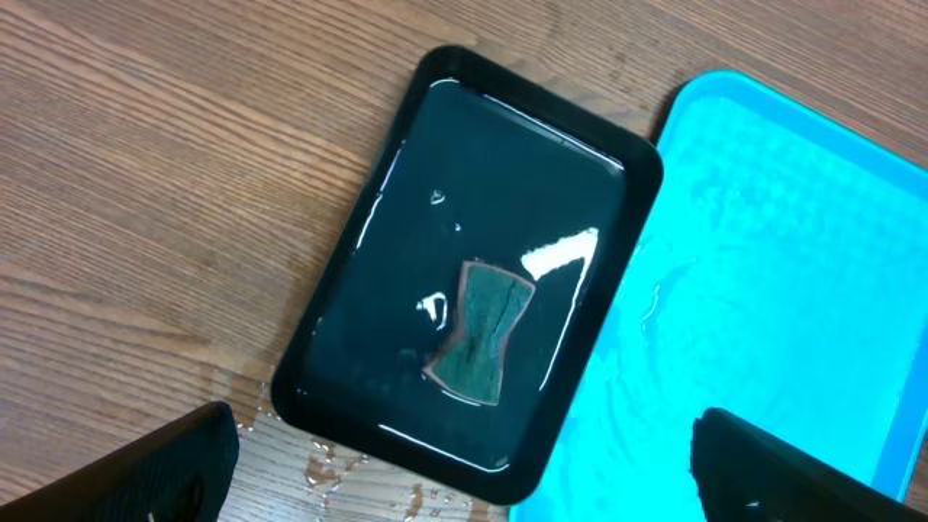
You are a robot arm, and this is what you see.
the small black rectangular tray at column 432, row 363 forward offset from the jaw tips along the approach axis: 0.192 meters
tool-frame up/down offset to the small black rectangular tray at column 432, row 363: Down 0.135 meters
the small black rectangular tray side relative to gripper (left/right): Left
